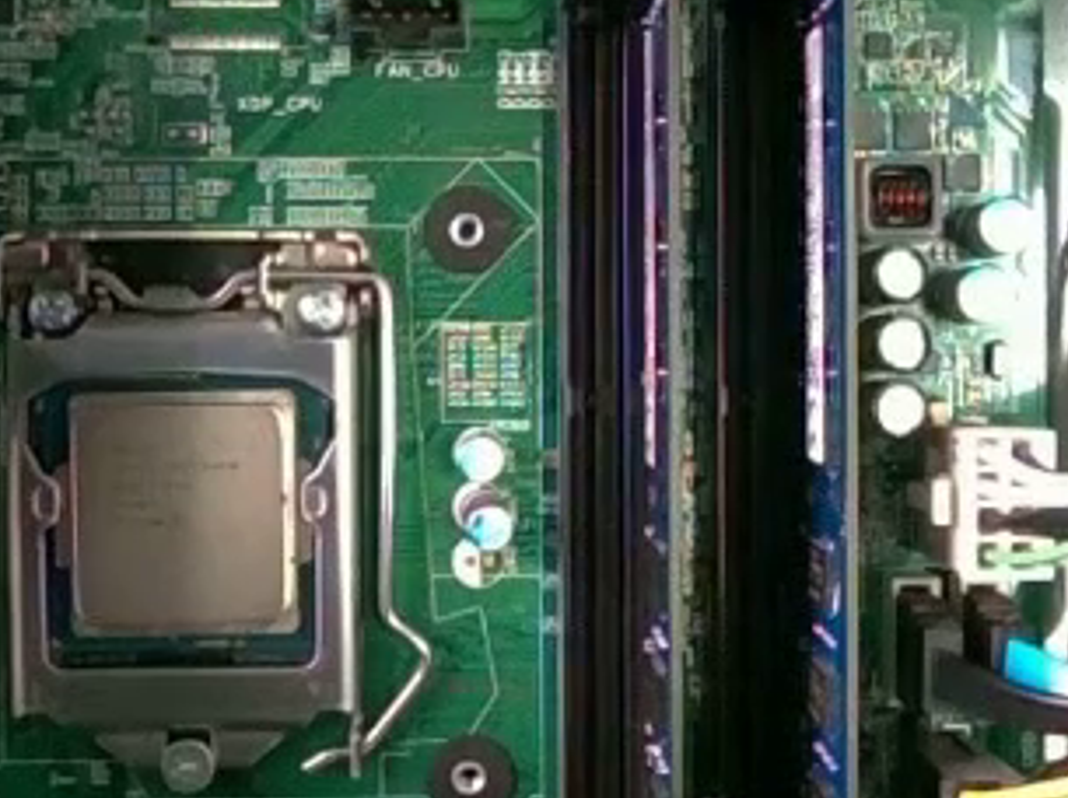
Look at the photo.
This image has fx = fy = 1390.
Operator: What would you say the width of the processor socket near <183, 505> is? (in centimeters) A rough figure will do.
Robot: 3
Operator: From this vantage point, how far off is the green circuit board near <169, 19>? (in centimeters) A rough figure will do.
Robot: 19
Operator: The processor socket near <183, 505> and the green circuit board near <169, 19>: distance? (in centimeters) A rough figure will do.
Robot: 7
